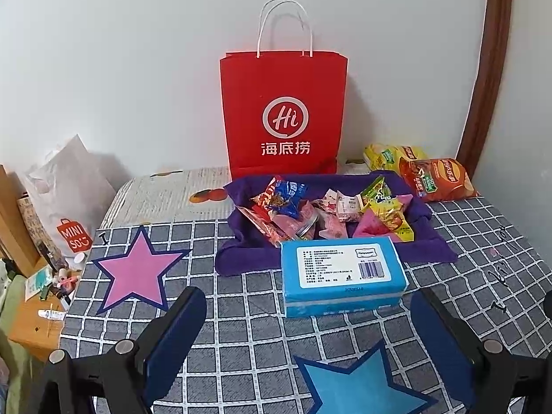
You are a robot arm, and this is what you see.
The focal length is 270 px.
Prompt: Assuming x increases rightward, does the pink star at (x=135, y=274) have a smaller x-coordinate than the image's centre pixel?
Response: yes

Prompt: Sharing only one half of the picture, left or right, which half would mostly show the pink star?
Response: left

